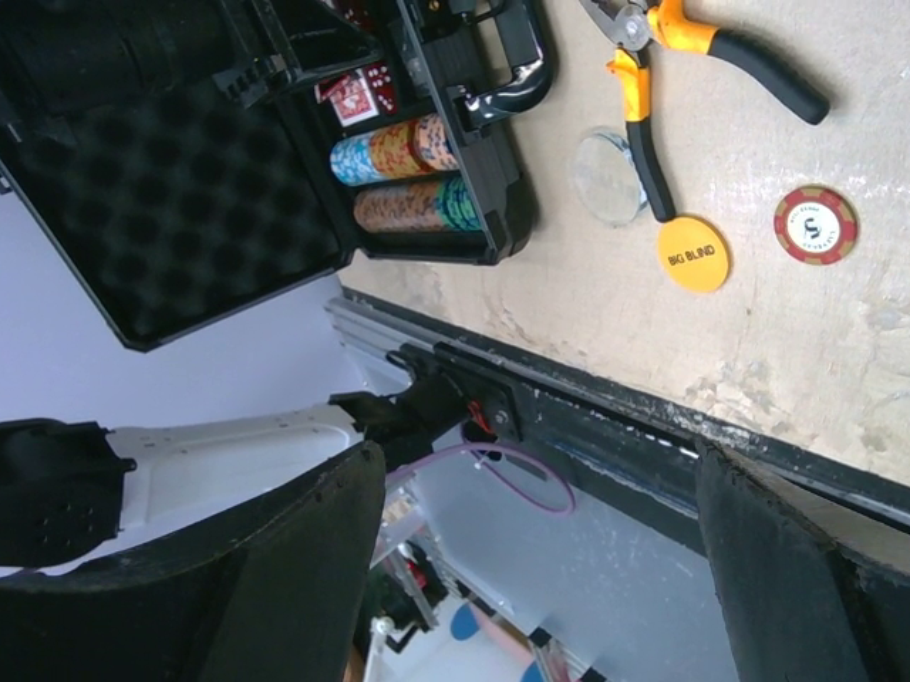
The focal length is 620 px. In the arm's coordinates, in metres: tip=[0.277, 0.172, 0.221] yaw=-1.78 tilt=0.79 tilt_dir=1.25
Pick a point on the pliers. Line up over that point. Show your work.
Pliers: at (748, 56)
Where the gripper would land: (892, 175)
Gap right in the image ≈ -0.069 m
Gap up in the image ≈ 0.035 m
Image right, in the arm's axes = (cos(yaw), sin(yaw)) = (cos(-1.78), sin(-1.78)) = (-0.208, -0.978)
Image up, in the arm's axes = (-sin(yaw), cos(yaw)) = (0.978, -0.208)
Move = gap right × image right + gap up × image up = -0.069 × (-0.208, -0.978) + 0.035 × (0.978, -0.208) = (0.049, 0.060) m
New position = tip + move = (0.277, 0.172) + (0.049, 0.060) = (0.326, 0.232) m
Length of the move = √(0.049² + 0.060²) = 0.077 m
Lined up before the move (within 0.02 m)? 0.077 ≥ 0.02, so no
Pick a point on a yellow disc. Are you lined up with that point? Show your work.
Yellow disc: at (694, 256)
Where the gripper would land: (892, 175)
Gap right in the image ≈ -0.085 m
Gap up in the image ≈ -0.081 m
Image right, in the arm's axes = (cos(yaw), sin(yaw)) = (cos(-1.78), sin(-1.78)) = (-0.208, -0.978)
Image up, in the arm's axes = (-sin(yaw), cos(yaw)) = (0.978, -0.208)
Move = gap right × image right + gap up × image up = -0.085 × (-0.208, -0.978) + (-0.081) × (0.978, -0.208) = (-0.062, 0.100) m
New position = tip + move = (0.277, 0.172) + (-0.062, 0.100) = (0.215, 0.272) m
Length of the move = √((-0.062)² + 0.100²) = 0.118 m
Lined up (within 0.02 m)? 0.118 ≥ 0.02, so no
